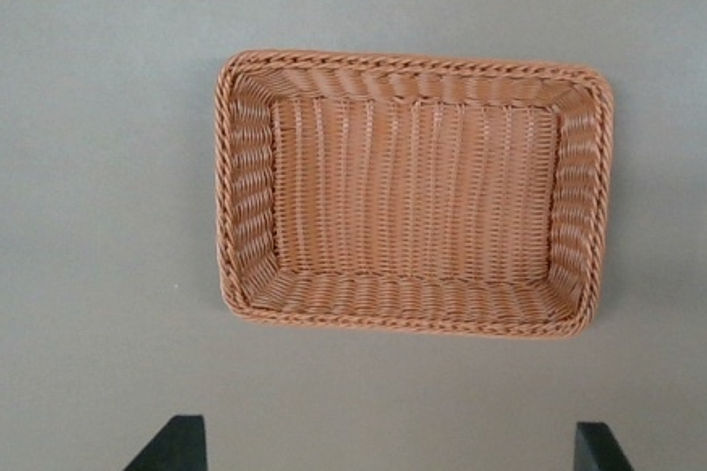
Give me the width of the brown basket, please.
About 24 cm.
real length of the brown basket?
About 34 cm.
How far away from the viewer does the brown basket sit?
About 61 cm.
